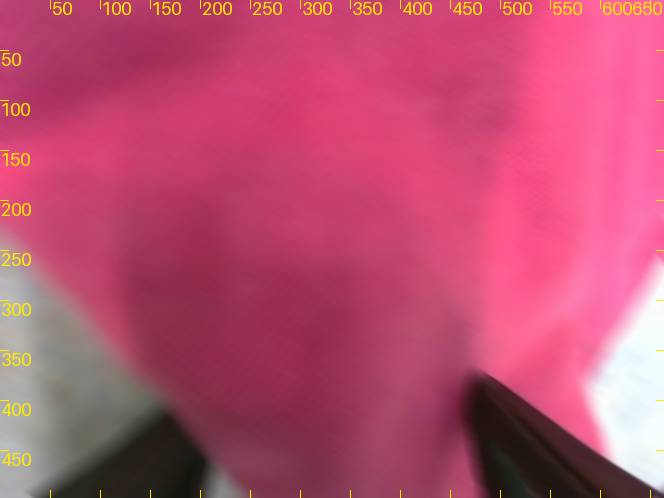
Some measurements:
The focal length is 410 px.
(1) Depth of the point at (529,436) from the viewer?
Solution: 6.7 centimeters
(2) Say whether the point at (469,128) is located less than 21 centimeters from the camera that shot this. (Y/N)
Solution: Y
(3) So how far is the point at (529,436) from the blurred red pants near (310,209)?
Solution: 5.4 centimeters
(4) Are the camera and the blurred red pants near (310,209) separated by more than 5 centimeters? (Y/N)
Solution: Y
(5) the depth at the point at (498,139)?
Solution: 8.7 centimeters
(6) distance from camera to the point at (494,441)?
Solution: 8.1 centimeters
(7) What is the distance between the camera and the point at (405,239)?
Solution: 8.4 centimeters
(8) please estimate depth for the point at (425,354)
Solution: 9.2 centimeters
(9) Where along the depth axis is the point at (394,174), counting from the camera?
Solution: 8.1 centimeters
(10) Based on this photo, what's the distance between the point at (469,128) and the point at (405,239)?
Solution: 2.7 centimeters
